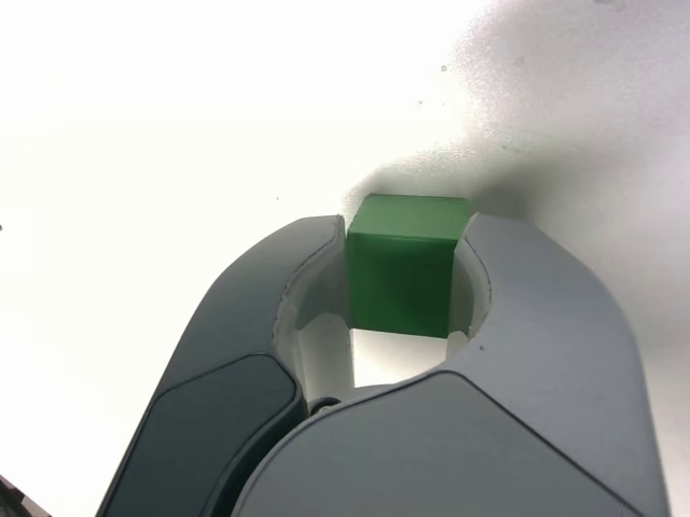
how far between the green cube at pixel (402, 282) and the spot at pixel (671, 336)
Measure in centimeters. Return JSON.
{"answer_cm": 12.2}
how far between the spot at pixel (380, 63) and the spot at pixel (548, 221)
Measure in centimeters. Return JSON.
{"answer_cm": 8.4}
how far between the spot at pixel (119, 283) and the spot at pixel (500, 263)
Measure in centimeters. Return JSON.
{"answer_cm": 20.7}
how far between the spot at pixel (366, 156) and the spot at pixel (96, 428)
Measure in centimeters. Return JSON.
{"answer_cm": 28.6}
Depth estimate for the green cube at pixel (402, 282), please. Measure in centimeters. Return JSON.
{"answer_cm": 12.7}
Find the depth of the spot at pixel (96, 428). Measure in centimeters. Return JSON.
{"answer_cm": 30.3}
